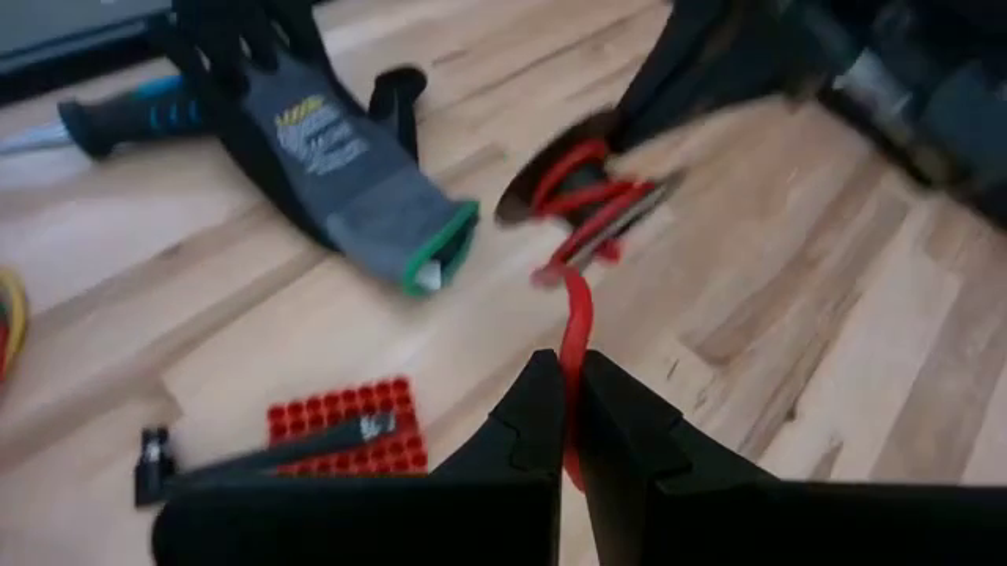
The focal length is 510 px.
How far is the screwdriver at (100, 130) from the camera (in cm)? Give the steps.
Real span: about 2.7 cm
Edges: (94, 102), (106, 154)
Span in pixels = sqrt((106 - 94)^2 + (154 - 102)^2) = 53 px
Depth = focal length * real span / span in pixels = 510 * 2.7 / 53 = 26.0 cm
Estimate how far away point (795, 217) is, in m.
0.374
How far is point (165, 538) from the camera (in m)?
0.036
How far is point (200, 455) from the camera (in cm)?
22.5
